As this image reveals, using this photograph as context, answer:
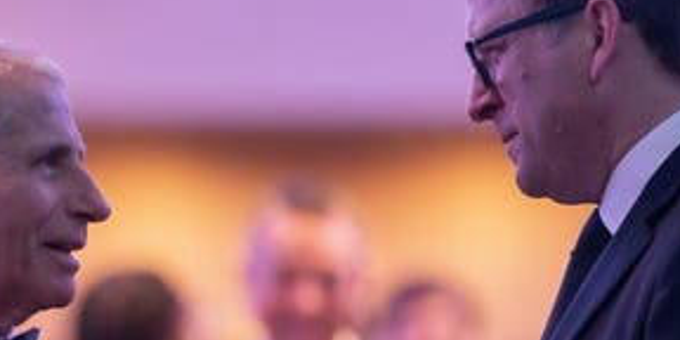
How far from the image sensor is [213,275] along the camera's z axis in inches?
539

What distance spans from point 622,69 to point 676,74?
7 cm

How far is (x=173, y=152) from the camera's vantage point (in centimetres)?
1360

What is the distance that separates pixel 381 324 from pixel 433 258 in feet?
12.3

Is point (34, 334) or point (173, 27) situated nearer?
point (34, 334)

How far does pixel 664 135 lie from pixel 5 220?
793mm

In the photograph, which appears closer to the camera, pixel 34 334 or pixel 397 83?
pixel 34 334

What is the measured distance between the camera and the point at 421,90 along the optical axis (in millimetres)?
12646

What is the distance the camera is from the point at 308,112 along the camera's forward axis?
1294 centimetres

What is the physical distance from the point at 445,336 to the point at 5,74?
228 inches

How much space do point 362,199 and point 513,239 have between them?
922mm

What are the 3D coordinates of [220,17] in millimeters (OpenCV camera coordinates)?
(-630, -805, 12398)

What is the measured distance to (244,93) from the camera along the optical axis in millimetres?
12628

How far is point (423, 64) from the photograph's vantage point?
12595 mm

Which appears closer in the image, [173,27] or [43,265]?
[43,265]

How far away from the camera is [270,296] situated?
17.1ft

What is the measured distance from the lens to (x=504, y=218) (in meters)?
13.8

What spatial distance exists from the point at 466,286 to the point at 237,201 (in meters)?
1.42

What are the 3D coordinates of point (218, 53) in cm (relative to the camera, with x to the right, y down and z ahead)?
(-65, -62, 1252)

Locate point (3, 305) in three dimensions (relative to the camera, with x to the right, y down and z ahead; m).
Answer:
(-0.41, 0.17, 2.86)

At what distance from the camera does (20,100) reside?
2.84m
